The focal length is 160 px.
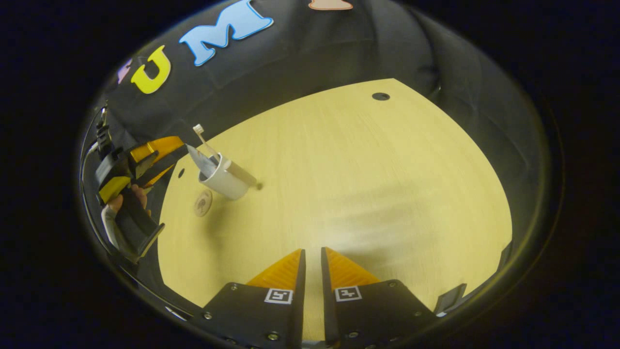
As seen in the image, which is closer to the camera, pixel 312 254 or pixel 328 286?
pixel 328 286

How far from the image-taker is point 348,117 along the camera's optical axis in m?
0.379

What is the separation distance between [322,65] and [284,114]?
9.92 inches

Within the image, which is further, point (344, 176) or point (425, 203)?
point (344, 176)

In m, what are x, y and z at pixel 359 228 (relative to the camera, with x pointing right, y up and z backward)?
(0.078, -0.091, -0.230)

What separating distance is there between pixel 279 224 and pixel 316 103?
1.426 ft

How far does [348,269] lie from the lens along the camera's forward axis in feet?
0.329

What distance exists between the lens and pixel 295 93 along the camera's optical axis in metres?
0.502

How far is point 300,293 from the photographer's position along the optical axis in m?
0.074

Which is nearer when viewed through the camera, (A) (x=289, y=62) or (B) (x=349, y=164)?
(B) (x=349, y=164)

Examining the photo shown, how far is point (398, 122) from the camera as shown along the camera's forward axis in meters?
0.317

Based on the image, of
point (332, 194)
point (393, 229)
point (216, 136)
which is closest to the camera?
point (393, 229)

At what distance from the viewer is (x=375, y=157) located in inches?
11.39

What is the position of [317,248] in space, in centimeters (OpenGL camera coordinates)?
(1.0, -13.2, -23.2)

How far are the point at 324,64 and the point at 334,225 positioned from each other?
1.844 ft

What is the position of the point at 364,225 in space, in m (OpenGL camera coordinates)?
(0.086, -0.087, -0.230)

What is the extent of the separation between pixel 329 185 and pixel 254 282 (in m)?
0.232

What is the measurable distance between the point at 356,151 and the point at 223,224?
1.190 ft

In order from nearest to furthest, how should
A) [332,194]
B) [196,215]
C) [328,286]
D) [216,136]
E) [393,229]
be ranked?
[328,286]
[393,229]
[332,194]
[196,215]
[216,136]

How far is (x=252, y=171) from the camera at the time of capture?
38.0cm

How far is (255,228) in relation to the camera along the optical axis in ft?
0.945

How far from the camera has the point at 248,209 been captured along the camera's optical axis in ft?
1.047

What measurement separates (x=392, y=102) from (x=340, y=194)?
1.164ft
